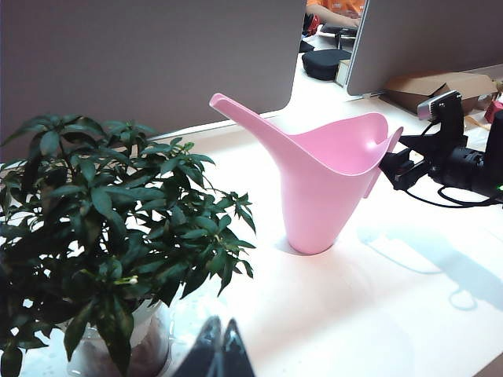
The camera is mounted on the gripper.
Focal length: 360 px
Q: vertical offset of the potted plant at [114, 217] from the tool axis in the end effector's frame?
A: Move the gripper 36 millimetres down.
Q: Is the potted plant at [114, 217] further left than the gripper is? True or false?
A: True
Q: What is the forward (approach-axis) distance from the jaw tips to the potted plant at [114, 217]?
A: The potted plant at [114, 217]: 109 millimetres.
